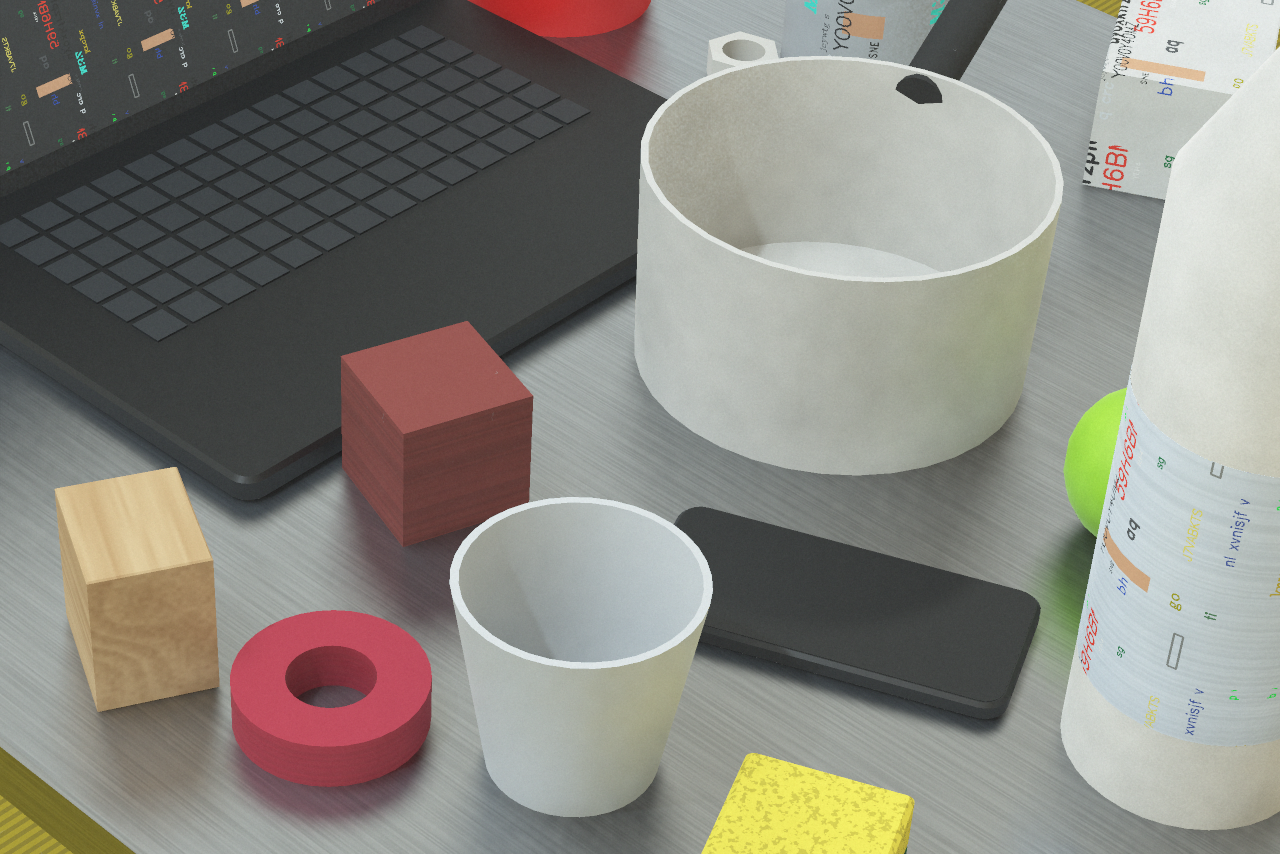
A string stretched from the block seen at (138, 588) to the pot seen at (844, 209) would measure 16.0 inches.
Measured from the camera, the block seen at (138, 588) is 37.2 inches away.
The photo places the pot seen at (844, 209) at a depth of 47.9 inches.
